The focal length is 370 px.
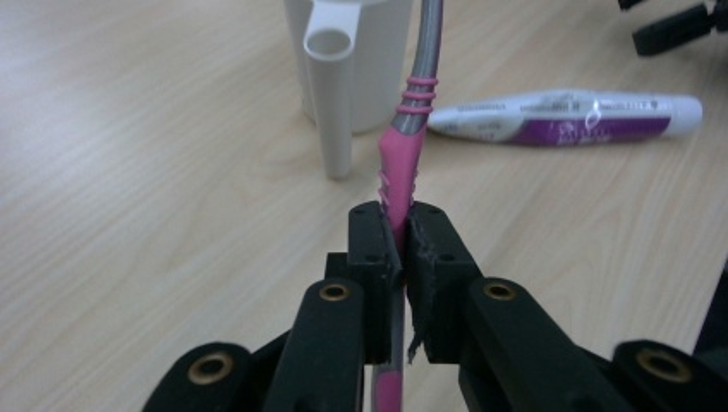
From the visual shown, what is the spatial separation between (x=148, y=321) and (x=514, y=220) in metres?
0.217

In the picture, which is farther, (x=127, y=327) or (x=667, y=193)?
(x=667, y=193)

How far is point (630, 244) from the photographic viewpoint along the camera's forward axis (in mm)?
226

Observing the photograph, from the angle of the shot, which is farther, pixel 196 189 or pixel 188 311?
pixel 196 189

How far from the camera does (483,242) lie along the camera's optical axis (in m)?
0.224

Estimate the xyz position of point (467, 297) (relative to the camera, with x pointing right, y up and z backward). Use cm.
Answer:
(2.0, -1.8, -7.1)

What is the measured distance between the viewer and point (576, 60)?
0.319 m

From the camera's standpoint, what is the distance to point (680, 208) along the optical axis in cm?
24.1

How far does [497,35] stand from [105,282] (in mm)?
353

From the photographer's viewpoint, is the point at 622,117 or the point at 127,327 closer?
the point at 127,327

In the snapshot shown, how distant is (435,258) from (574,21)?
1.240 feet

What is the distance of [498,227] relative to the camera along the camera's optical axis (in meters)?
0.230

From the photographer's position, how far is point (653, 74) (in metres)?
0.313

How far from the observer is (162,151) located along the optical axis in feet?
0.831

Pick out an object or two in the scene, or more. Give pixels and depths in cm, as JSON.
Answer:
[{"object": "pink toothbrush", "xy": [404, 155], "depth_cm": 9.2}]

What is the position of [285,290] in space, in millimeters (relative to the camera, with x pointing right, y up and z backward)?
(-43, -47, -205)

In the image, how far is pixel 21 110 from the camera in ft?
0.887

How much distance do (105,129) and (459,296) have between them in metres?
0.286
